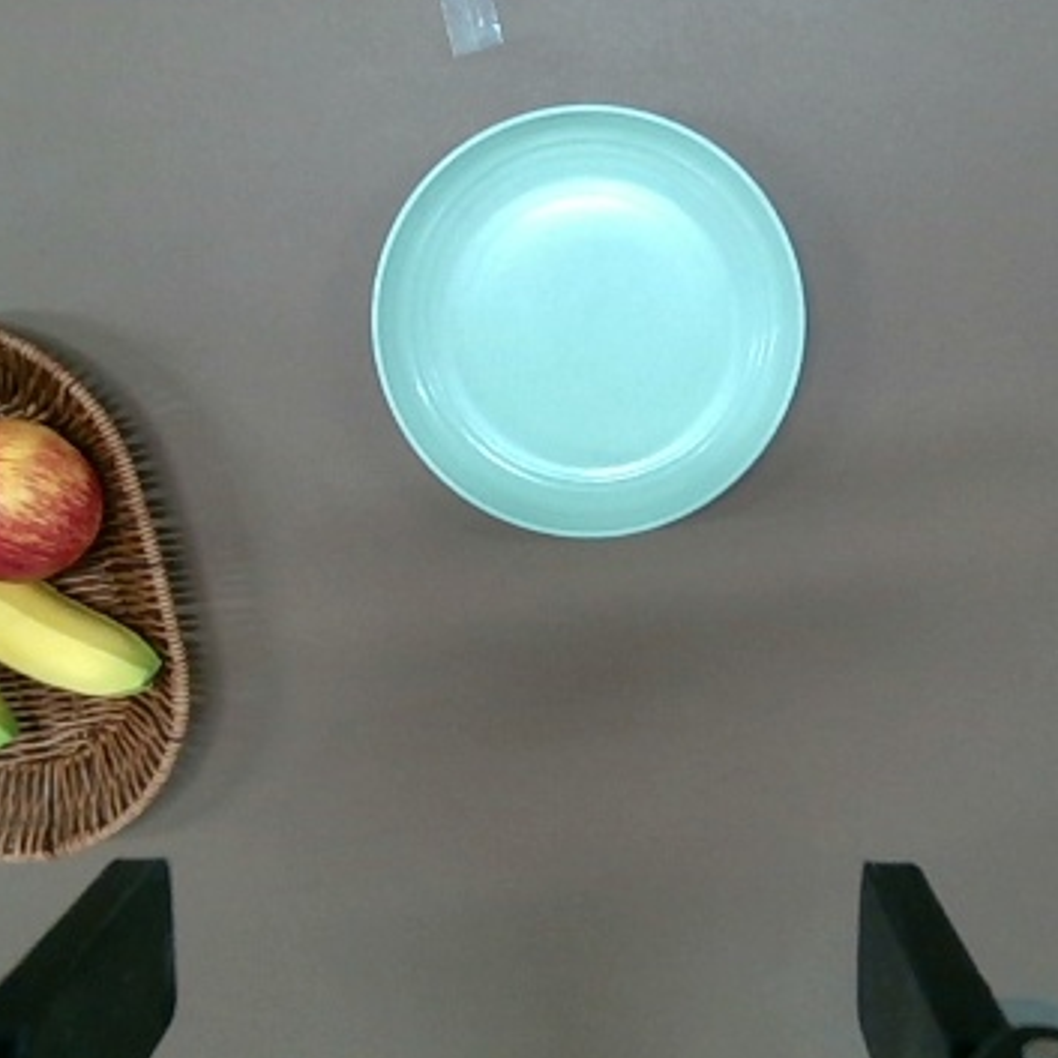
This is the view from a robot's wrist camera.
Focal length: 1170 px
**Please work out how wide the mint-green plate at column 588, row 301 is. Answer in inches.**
7.7

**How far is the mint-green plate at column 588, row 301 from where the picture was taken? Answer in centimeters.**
54.7

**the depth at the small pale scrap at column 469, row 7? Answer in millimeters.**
528

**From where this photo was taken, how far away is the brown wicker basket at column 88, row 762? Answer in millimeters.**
595

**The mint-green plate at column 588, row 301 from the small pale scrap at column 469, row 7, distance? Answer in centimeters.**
14.4

